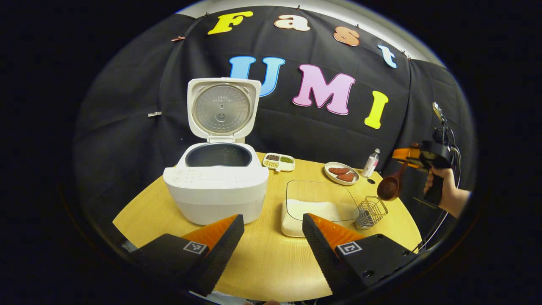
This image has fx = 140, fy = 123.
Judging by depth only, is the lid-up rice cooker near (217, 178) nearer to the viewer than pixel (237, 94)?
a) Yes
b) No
a
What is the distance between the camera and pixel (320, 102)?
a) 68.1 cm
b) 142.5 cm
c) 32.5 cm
a
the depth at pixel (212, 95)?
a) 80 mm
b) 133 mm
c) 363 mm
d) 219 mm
c
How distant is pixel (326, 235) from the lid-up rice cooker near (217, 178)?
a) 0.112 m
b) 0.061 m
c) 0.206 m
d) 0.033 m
c
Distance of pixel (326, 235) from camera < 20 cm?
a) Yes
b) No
a
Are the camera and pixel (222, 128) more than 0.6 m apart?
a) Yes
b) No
b
